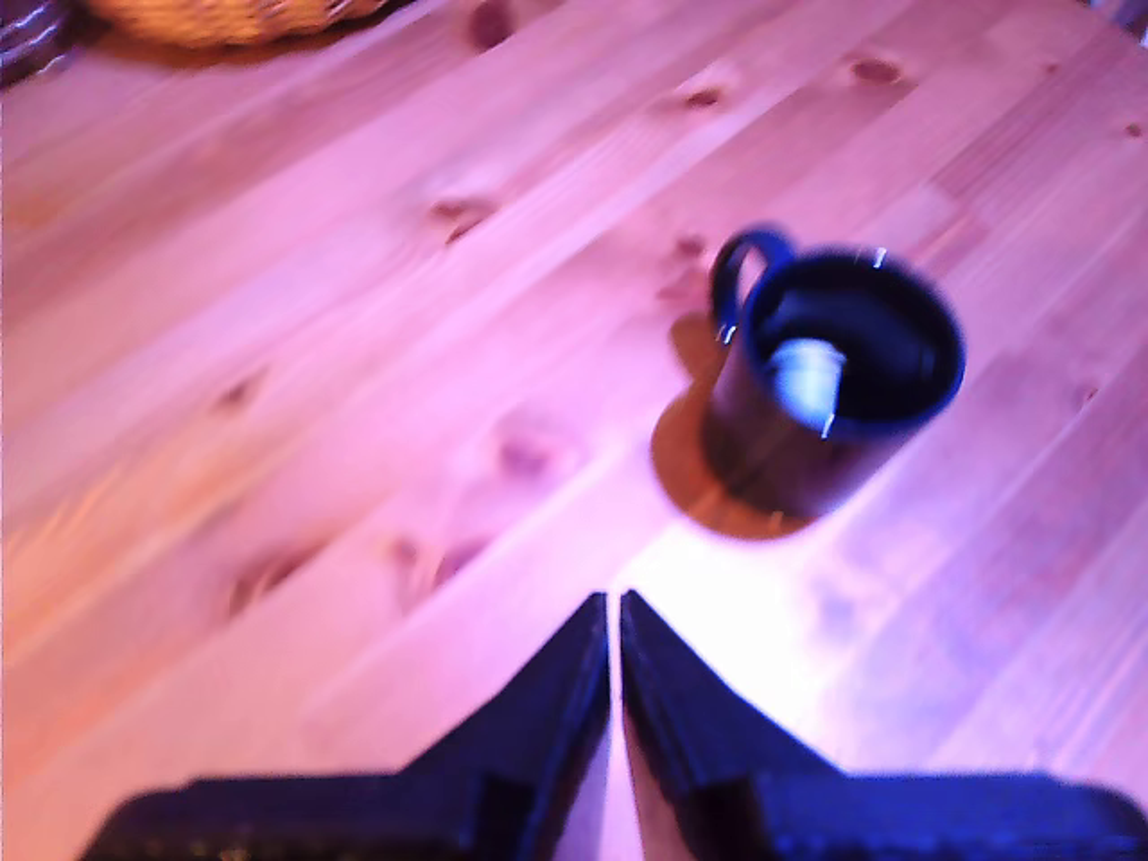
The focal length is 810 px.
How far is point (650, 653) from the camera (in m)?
0.106
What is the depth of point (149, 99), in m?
0.455
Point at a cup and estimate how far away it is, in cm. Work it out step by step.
Position in the image: (843, 341)
Edges: (827, 511), (841, 250)
Size in pixels = sqrt((841 - 827)**2 + (511 - 250)**2) = 261 px
Physical size ~ 11.0 cm
Distance from the camera = focal length * physical size / size in pixels = 810 * 11.0 / 261 = 34.1 cm
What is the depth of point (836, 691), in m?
0.337
